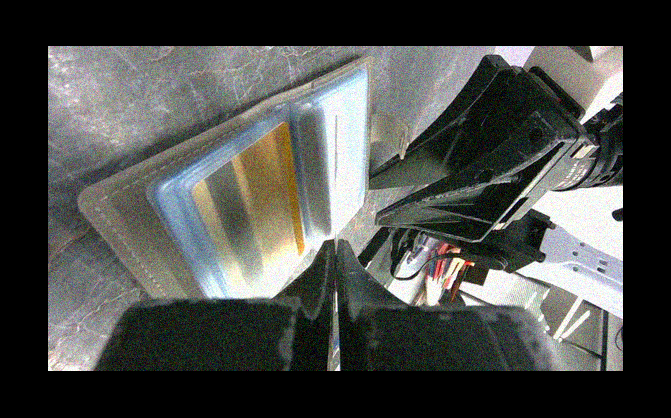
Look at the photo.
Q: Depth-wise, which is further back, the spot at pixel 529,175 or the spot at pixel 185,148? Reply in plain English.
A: Between the spot at pixel 529,175 and the spot at pixel 185,148, the more distant from the lens is the spot at pixel 529,175.
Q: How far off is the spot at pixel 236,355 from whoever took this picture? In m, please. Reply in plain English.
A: Seen from the camera, the spot at pixel 236,355 lies at a depth of 0.030 metres.
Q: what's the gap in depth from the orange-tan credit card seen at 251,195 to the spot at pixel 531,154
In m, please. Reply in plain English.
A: The range offset of the spot at pixel 531,154 beyond the orange-tan credit card seen at 251,195 is 0.034 metres.
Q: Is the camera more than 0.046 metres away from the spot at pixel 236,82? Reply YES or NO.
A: YES
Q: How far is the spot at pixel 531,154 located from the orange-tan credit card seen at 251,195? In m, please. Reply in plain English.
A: The segment joining the spot at pixel 531,154 and the orange-tan credit card seen at 251,195 has a length of 0.144 metres.
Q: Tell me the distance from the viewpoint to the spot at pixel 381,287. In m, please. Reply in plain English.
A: Relative to the camera, the spot at pixel 381,287 sits at a depth of 0.088 metres.
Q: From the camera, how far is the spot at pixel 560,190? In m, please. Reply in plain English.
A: The depth of the spot at pixel 560,190 is 0.214 metres.
